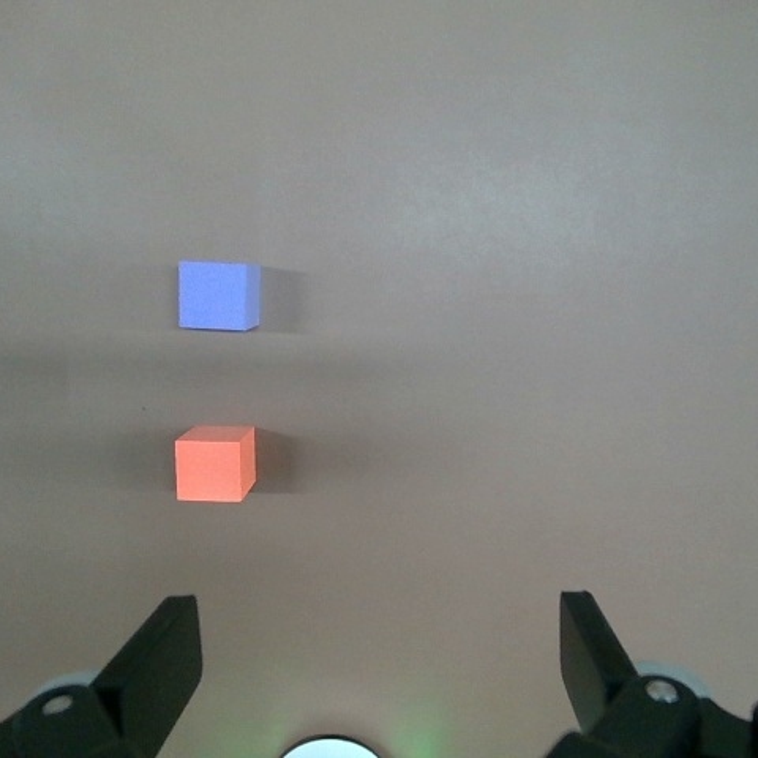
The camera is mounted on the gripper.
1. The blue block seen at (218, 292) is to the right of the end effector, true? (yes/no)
No.
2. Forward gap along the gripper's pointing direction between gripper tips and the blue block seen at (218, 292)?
403 mm.
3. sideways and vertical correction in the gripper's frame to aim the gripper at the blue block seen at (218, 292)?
Left 168 mm / up 94 mm.
